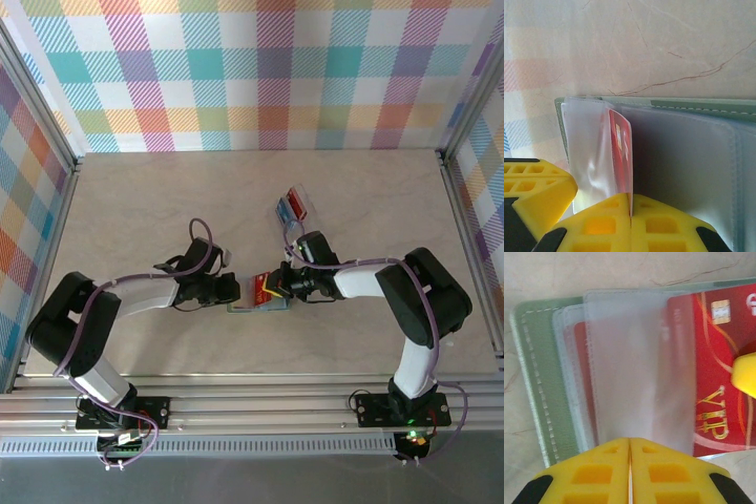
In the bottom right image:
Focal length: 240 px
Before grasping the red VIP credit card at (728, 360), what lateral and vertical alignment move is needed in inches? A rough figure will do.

You'd go 2 inches to the right and 1 inch up.

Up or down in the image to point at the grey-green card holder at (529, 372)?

Shift up, then it points at the grey-green card holder at (529, 372).

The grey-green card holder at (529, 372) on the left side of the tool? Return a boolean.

true

